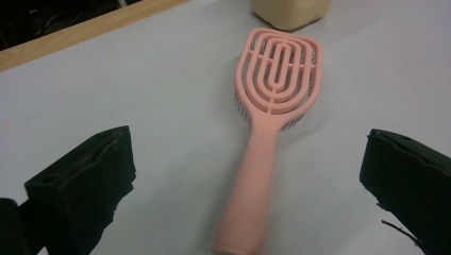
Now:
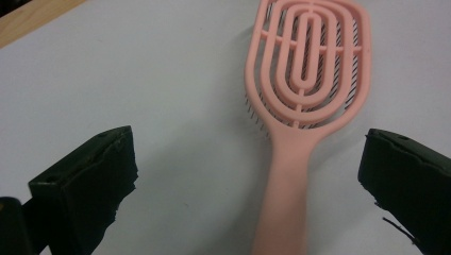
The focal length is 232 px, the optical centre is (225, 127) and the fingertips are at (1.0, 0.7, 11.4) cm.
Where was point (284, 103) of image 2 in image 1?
[262, 97]
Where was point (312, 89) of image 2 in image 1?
[281, 89]
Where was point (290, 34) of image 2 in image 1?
[269, 55]
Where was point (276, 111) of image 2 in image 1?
[255, 101]
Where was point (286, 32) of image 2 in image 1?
[266, 53]
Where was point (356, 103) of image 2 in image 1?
[311, 99]
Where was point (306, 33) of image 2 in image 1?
[280, 55]
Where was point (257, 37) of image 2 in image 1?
[245, 54]
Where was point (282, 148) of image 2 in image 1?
[258, 126]
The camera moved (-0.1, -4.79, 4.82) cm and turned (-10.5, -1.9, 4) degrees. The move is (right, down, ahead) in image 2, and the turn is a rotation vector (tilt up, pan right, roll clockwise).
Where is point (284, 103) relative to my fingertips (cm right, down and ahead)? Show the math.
In image 1: (262, 97)
Lens distortion: small
With the camera's turn undone = (262, 97) rotated by (10.5, 1.9, -4) degrees = (268, 49)
Shift in y = 49 − 103 = -54 px
Pixels from centre = 49 − 127 = -78 px
Depth = (focal length × move down − pixels from centre × move ahead) / shift = (232 × (-4.79) − (-78) × 4.82) / (-54) = (-1111.28 − (-375.96)) / (-54) = -735.32 / (-54) = 13.6 cm
Right of the camera = (x − centre x) × depth / focal length = (284 − 225) × 13.6 / 232 = 3.5 cm
Down from the camera = (y − centre y) × depth / focal length = (103 − 127) × 13.6 / 232 = -1.4 cm
From the fingertips = (right, down, depth) − fingertips = (3.5, -1.4, 13.6) − (1.0, 0.7, 11.4) = (2.5, -2.1, 2.2) cm
Between the fingers? no
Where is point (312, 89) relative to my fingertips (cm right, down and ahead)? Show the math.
In image 1: (281, 89)
Lens distortion: small
With the camera's turn undone = (281, 89) rotated by (10.5, 1.9, -4) degrees = (288, 39)
Shift in y = 39 − 89 = -50 px
Pixels from centre = 39 − 127 = -88 px
Depth = (focal length × move down − pixels from centre × move ahead) / shift = (232 × (-4.79) − (-88) × 4.82) / (-50) = (-1111.28 − (-424.16)) / (-50) = -687.12 / (-50) = 13.7 cm
Right of the camera = (x − centre x) × depth / focal length = (312 − 225) × 13.7 / 232 = 5.1 cm
Down from the camera = (y − centre y) × depth / focal length = (89 − 127) × 13.7 / 232 = -2.2 cm
From the fingertips = (right, down, depth) − fingertips = (5.1, -2.2, 13.7) − (1.0, 0.7, 11.4) = (4.1, -2.9, 2.3) cm
Between the fingers? no
